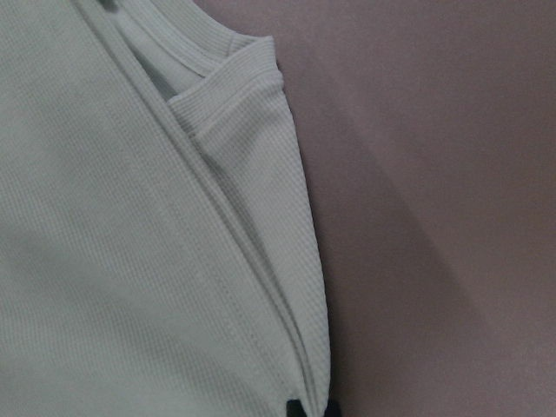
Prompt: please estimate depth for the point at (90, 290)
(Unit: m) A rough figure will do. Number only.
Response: 0.19

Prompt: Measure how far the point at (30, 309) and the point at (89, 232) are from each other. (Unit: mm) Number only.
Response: 51

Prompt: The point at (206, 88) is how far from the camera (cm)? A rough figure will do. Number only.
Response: 19

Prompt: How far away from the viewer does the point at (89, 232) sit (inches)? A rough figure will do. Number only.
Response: 8

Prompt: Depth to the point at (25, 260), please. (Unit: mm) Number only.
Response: 201

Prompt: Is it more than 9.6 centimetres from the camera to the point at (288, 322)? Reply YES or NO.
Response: YES

